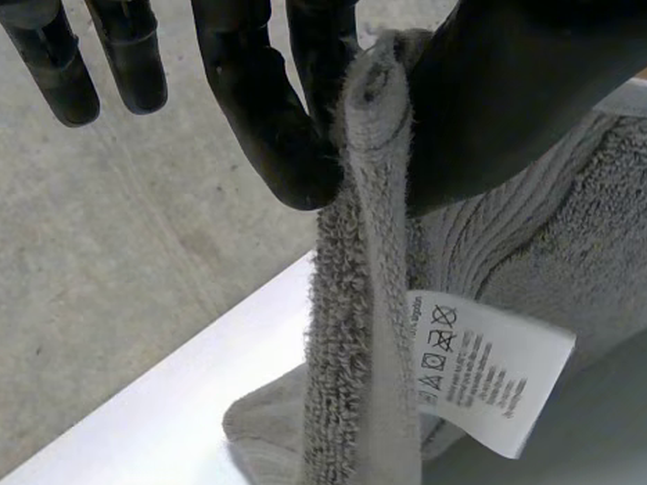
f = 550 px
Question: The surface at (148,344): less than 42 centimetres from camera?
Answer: No

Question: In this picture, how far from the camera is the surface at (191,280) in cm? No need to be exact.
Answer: 74 centimetres

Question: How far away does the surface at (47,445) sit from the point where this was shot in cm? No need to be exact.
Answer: 63 centimetres

